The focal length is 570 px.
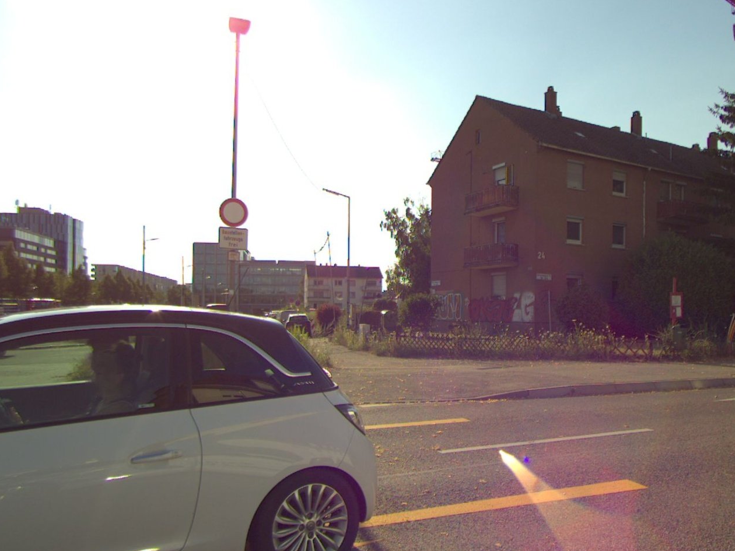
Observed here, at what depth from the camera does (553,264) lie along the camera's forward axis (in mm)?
28413

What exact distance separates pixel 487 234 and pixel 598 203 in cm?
602

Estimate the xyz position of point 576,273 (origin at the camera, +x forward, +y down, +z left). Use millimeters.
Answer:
(29326, -131, -10925)

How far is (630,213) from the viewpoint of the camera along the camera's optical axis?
3121 cm

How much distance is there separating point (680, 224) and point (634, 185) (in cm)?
453

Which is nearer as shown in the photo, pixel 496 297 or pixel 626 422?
pixel 626 422

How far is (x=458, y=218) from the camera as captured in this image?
33.2m

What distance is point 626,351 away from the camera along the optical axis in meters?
16.3

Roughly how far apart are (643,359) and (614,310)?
43.6 feet

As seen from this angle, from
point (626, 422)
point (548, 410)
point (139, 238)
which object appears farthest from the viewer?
point (139, 238)

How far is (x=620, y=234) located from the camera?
31.0 meters

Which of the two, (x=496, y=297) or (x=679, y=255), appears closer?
(x=679, y=255)

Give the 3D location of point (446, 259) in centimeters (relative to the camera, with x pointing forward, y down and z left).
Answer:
(3421, -91, -480)

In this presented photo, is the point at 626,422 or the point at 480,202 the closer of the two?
the point at 626,422

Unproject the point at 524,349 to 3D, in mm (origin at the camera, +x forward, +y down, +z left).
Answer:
(17356, 2199, -4857)

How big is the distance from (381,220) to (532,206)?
3227 cm

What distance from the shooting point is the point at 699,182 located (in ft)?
112

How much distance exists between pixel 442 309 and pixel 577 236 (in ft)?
29.6

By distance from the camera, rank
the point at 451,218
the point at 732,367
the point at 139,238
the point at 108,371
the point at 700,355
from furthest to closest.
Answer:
the point at 139,238 → the point at 451,218 → the point at 700,355 → the point at 732,367 → the point at 108,371

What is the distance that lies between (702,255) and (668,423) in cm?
2142

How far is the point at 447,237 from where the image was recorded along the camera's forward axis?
34.2m

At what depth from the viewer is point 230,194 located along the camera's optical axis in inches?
486

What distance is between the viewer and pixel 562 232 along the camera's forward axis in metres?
28.8
